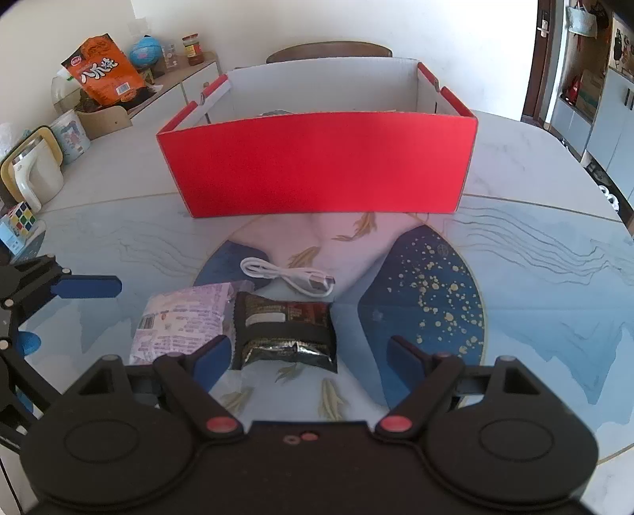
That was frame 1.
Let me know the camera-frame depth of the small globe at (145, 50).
Around 784 millimeters.
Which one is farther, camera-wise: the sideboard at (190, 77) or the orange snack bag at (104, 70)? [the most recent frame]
The sideboard.
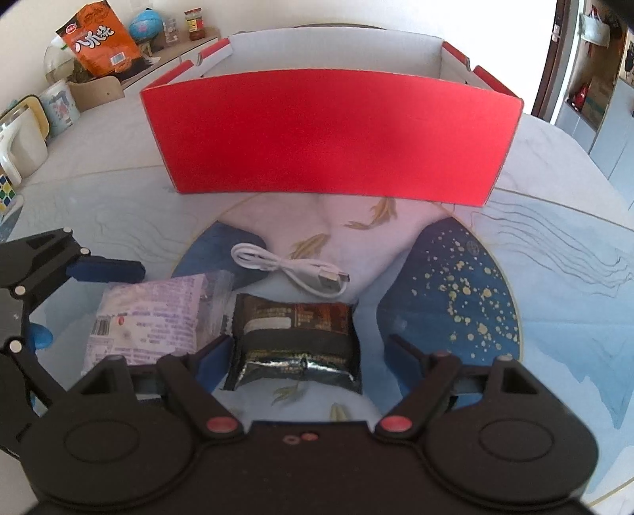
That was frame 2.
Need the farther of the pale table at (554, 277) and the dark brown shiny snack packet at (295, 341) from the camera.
The pale table.
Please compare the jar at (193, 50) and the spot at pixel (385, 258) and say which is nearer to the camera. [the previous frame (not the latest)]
The spot at pixel (385, 258).
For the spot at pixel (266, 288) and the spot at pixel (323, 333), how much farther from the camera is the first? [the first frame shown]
Around 55 millimeters.
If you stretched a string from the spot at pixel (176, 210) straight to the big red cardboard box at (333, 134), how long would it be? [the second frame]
Around 149 millimeters.
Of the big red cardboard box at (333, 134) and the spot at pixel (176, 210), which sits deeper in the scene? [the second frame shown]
The spot at pixel (176, 210).
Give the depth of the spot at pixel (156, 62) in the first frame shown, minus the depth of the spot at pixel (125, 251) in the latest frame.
669 millimeters.
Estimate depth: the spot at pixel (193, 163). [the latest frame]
Around 221 millimeters.
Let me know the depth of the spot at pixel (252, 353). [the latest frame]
Around 123 millimeters.
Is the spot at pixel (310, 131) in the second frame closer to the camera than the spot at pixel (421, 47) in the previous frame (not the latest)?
Yes.
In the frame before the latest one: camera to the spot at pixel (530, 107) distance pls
Around 1967 millimeters.
